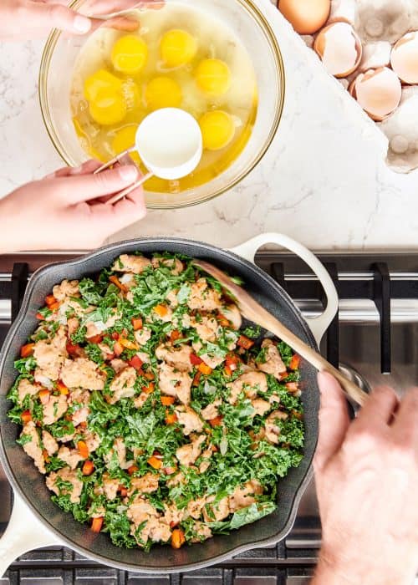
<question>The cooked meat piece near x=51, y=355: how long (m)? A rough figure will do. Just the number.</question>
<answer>0.05</answer>
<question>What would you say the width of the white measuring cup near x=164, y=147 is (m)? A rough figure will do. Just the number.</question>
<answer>0.06</answer>
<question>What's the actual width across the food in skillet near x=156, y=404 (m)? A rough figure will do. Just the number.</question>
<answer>0.28</answer>
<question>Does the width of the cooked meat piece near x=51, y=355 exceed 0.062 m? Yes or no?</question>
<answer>no</answer>
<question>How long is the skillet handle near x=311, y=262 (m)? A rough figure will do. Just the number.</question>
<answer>0.10</answer>
